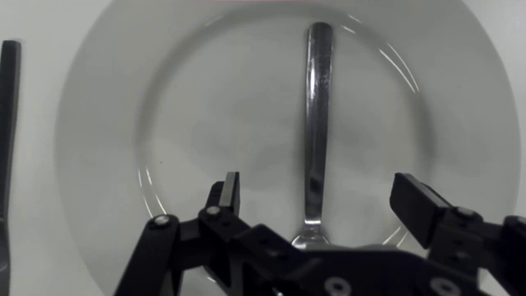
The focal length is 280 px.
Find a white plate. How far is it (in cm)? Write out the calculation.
Position in the image: (181, 109)
Endpoints: (56, 158), (505, 73)
Apparent size = √((505 − 56)² + (158 − 73)²) = 457 px
Physical size ≈ 28.7 cm
Depth = focal length × physical size / apparent size = 280 × 28.7 / 457 = 17.6 cm
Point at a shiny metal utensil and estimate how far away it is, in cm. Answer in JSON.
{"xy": [311, 237], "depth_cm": 16.9}
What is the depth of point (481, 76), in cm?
18.5
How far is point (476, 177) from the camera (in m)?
0.177
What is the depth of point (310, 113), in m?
0.175
